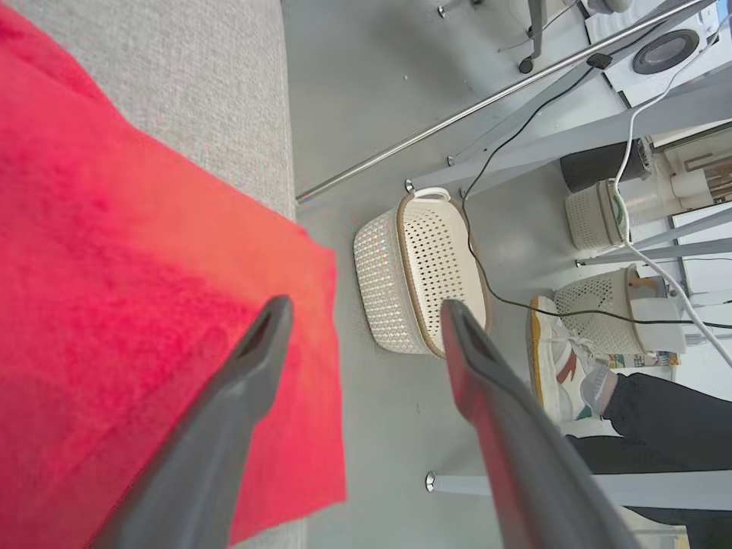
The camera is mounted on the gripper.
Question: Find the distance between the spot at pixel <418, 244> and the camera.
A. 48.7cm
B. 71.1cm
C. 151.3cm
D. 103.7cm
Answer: D.

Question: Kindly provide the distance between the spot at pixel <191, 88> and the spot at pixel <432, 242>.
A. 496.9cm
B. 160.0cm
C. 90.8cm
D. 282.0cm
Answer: C.

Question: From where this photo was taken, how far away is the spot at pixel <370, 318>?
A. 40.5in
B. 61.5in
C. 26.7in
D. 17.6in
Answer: A.

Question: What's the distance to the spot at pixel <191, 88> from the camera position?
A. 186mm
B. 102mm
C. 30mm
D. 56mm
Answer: A.

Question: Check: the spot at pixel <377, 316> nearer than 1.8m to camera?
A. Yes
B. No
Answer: A.

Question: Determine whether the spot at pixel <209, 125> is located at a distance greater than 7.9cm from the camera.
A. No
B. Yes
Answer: B.

